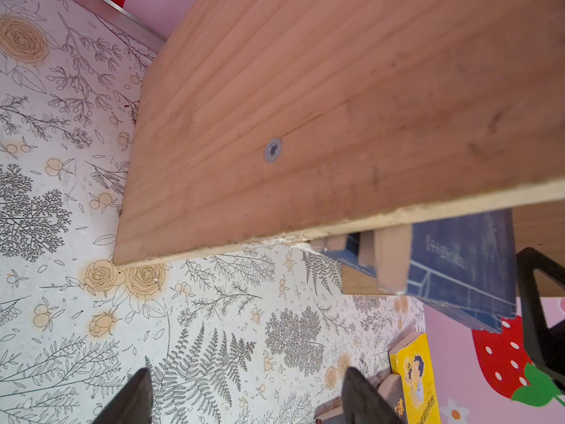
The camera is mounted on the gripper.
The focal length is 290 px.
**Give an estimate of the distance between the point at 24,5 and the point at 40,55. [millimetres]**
I'd say 42 millimetres.

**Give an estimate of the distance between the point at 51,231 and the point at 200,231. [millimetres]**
I'd say 160 millimetres.

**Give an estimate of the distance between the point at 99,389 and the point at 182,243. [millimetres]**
I'd say 165 millimetres.

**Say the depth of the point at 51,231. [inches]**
About 8.6 inches from the camera.

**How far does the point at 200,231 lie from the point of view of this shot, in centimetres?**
The depth is 15.4 centimetres.

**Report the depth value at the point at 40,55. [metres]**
Depth: 0.233 metres.

